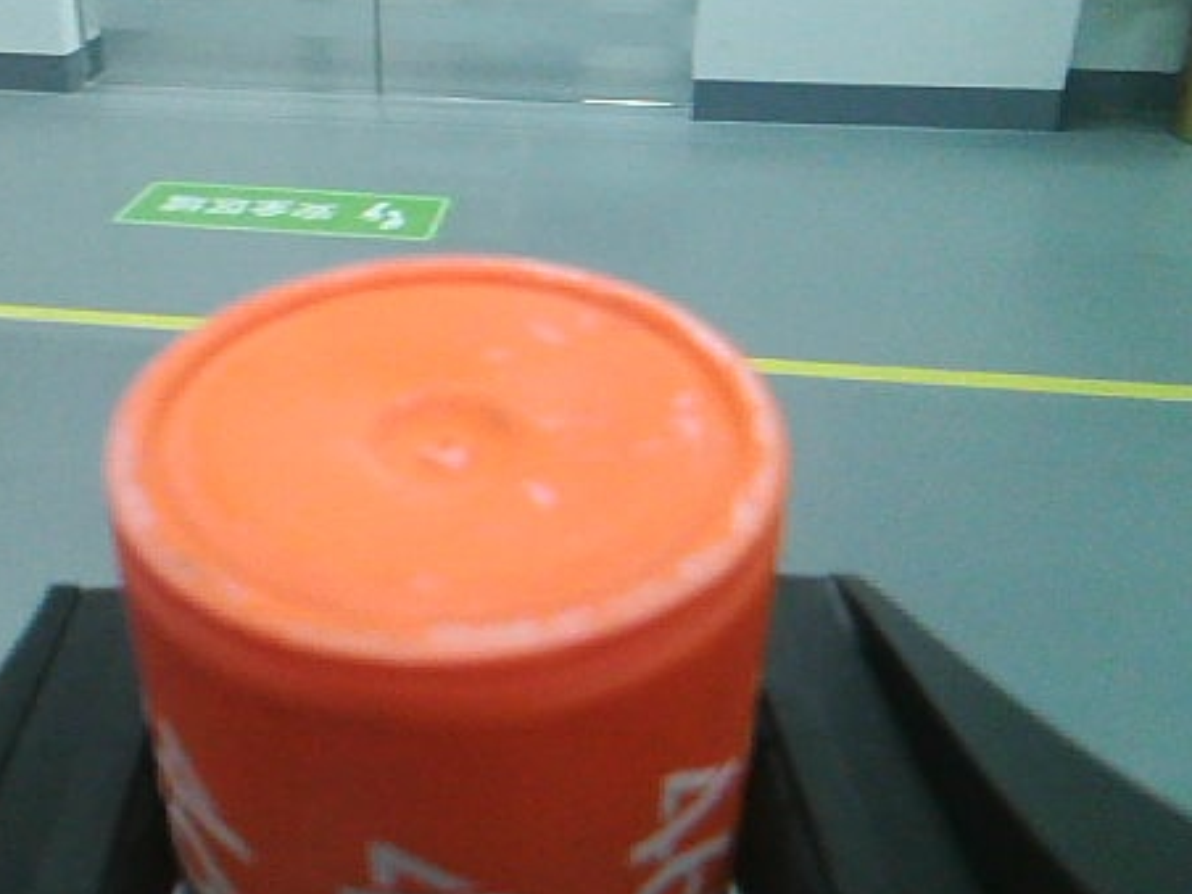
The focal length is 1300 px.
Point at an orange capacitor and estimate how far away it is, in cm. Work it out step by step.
Position in the image: (444, 597)
Opposite edges: (130, 623), (768, 623)
Apparent size = 768 - 130 = 638 px
Actual size ~ 4.0 cm
Depth = focal length * actual size / apparent size = 1300 * 4.0 / 638 = 8.2 cm
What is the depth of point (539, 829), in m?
0.078
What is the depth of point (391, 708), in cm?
7.3
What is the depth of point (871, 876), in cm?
7.9
